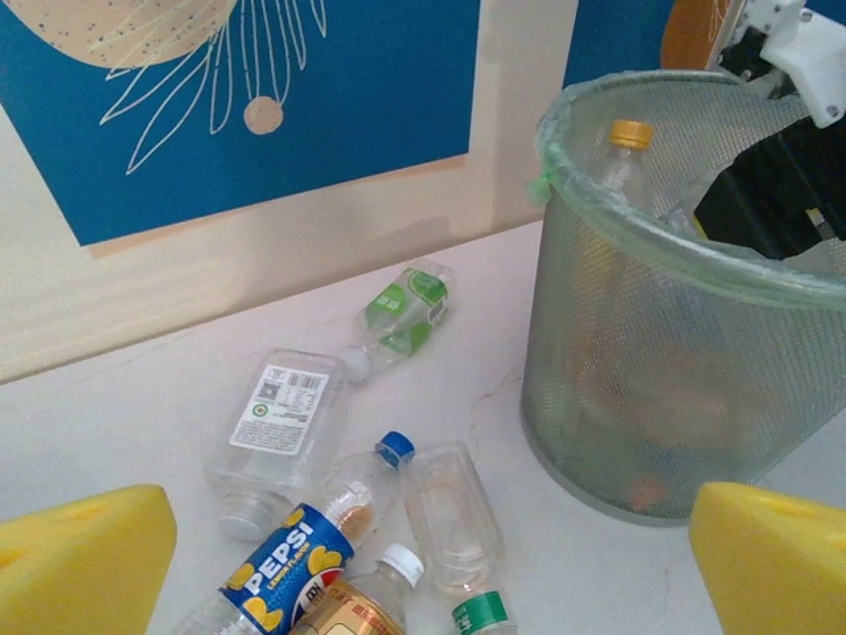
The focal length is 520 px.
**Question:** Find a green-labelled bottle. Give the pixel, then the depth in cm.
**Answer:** [403, 311], 52.9 cm

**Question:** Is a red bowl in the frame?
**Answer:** no

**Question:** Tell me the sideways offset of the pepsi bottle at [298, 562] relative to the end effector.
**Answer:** Just about 8.7 cm left.

